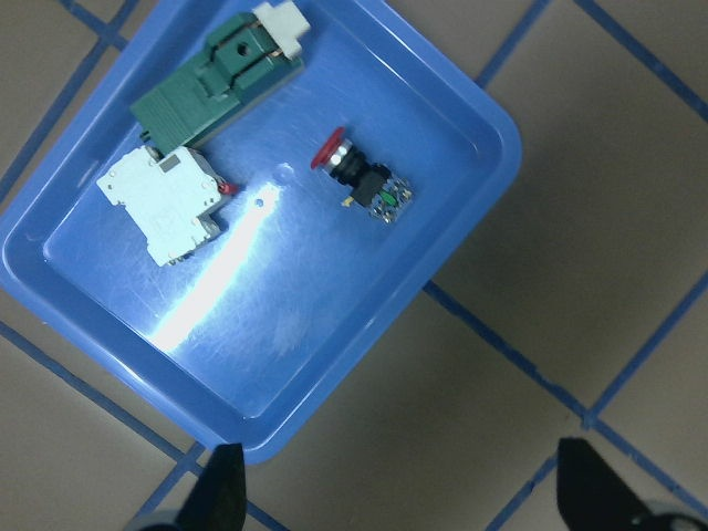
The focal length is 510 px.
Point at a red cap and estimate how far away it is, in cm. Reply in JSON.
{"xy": [333, 143], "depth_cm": 35.8}
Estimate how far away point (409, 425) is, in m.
0.421
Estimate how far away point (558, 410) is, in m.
0.422
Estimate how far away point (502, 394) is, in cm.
41.8
